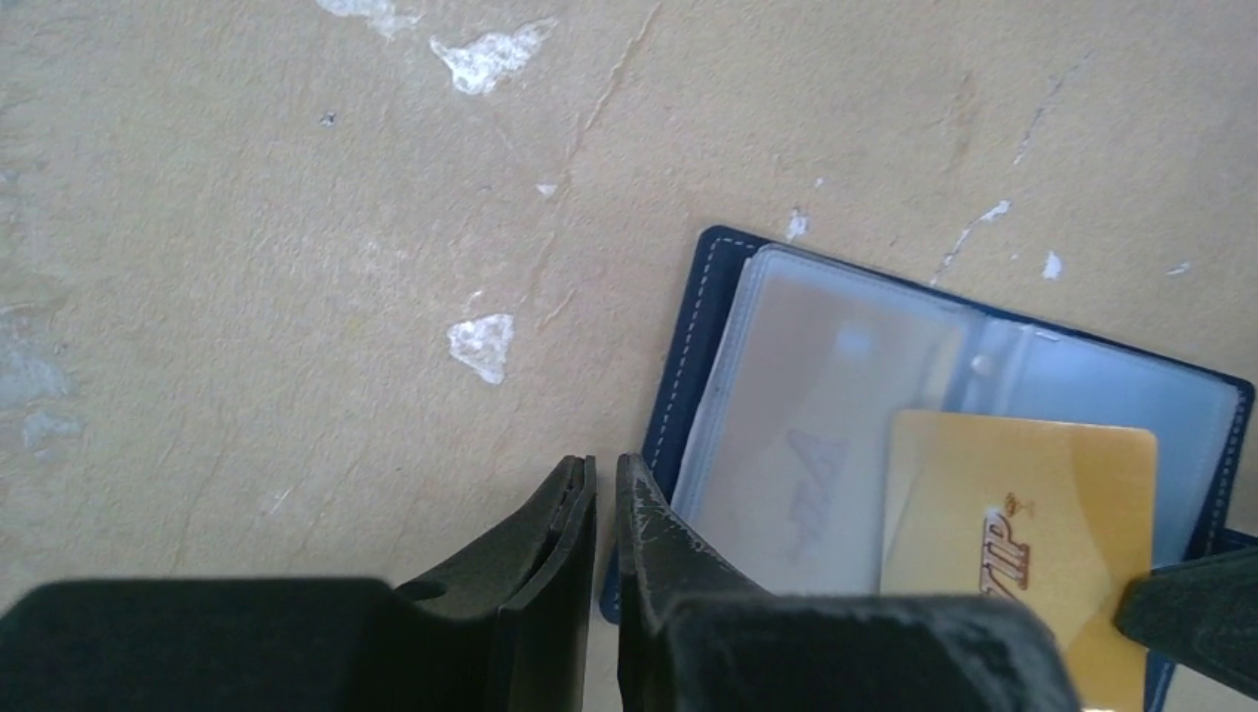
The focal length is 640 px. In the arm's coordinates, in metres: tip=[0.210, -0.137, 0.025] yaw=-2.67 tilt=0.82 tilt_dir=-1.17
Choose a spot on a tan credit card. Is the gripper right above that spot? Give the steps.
Tan credit card: pixel (1019, 496)
Spot straight below the gripper: (603, 459)
Offset right in the picture ≈ 0.095 m
Offset up in the picture ≈ -0.005 m
Picture right, in the arm's axes = (cos(yaw), sin(yaw)) = (cos(-2.67), sin(-2.67)) = (-0.891, -0.454)
Picture up, in the arm's axes = (-sin(yaw), cos(yaw)) = (0.454, -0.891)
Move = offset right * picture right + offset up * picture up = 0.095 * (-0.891, -0.454) + (-0.005) * (0.454, -0.891) = (-0.087, -0.039) m
New position = tip + move = (0.210, -0.137) + (-0.087, -0.039) = (0.123, -0.176) m
Length of the move = sqrt((-0.087)^2 + (-0.039)^2) = 0.095 m
Lined up (within 0.02 m)? 0.095 >= 0.02, so no
